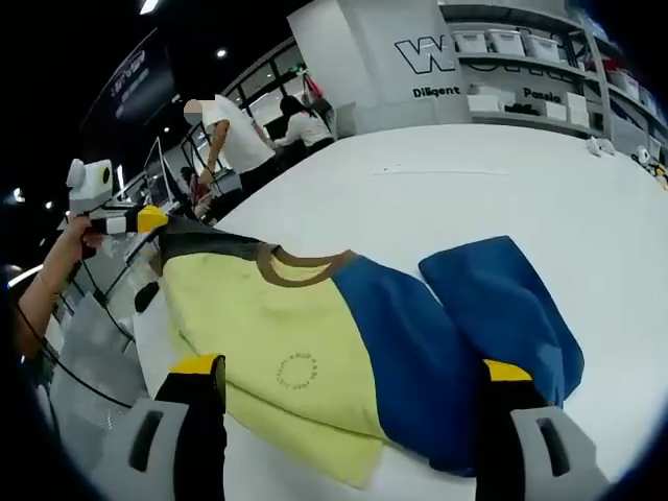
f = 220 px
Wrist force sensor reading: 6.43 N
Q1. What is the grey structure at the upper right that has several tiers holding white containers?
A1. A shelving unit

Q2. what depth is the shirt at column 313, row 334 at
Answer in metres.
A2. 0.18

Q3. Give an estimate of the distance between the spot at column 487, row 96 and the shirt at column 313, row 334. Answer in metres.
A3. 2.10

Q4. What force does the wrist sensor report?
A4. The wrist sensor reports a force of 6.43 N.

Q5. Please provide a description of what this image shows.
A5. A multicoloured garment lies on a white table in front of a pair of gripper jaws, while a hand-held device is visible on the left and people and shelves appear in the background.

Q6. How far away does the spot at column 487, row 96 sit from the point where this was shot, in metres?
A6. 1.15

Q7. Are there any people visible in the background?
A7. Yes, there are people in the background.

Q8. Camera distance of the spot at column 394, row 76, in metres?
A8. 1.79

